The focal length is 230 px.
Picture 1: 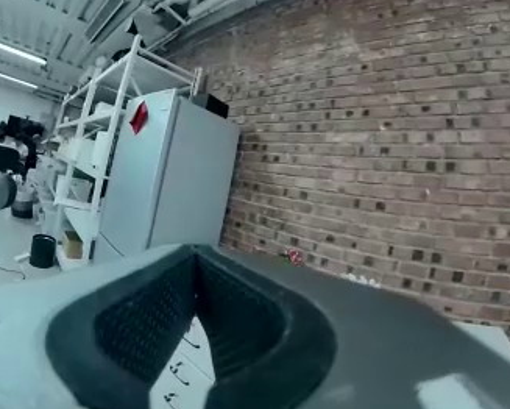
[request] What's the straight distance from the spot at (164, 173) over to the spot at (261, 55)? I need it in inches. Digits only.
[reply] 41.4
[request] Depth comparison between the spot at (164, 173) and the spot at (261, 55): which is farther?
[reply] spot at (261, 55)
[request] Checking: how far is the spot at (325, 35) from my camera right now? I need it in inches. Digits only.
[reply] 45.0
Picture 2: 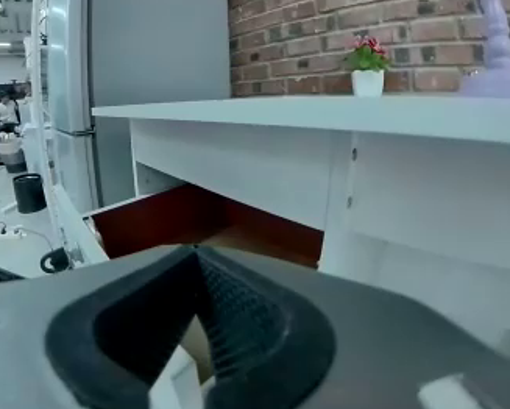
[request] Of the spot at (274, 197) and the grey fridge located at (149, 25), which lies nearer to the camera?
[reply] spot at (274, 197)
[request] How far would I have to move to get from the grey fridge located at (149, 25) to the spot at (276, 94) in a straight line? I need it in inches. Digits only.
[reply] 18.6
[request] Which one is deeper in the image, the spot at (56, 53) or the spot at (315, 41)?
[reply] spot at (315, 41)
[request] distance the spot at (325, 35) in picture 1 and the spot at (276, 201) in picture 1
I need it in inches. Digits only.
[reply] 39.0
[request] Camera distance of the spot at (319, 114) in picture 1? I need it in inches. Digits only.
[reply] 46.5
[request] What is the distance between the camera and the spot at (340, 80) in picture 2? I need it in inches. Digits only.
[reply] 24.4
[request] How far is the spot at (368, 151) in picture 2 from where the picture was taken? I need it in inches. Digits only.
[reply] 5.7
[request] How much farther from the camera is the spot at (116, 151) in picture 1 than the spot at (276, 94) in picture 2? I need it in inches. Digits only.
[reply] 18.5
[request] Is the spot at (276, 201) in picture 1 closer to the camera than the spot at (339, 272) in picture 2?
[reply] no
